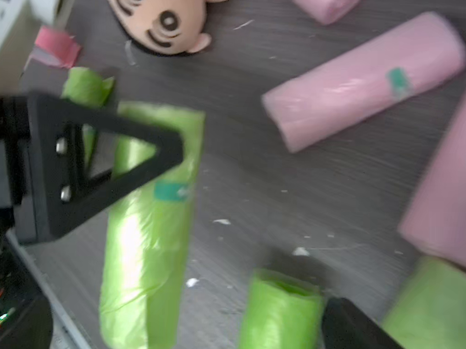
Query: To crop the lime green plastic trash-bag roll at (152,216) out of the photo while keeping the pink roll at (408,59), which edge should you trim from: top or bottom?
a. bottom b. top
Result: a
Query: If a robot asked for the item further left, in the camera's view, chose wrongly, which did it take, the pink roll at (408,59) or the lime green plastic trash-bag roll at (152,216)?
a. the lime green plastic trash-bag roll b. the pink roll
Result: b
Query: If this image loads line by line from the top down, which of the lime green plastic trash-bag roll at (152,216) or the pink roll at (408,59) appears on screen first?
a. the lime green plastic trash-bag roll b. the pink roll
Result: b
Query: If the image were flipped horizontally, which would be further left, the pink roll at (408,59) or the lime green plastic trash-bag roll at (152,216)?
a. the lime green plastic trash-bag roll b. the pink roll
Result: b
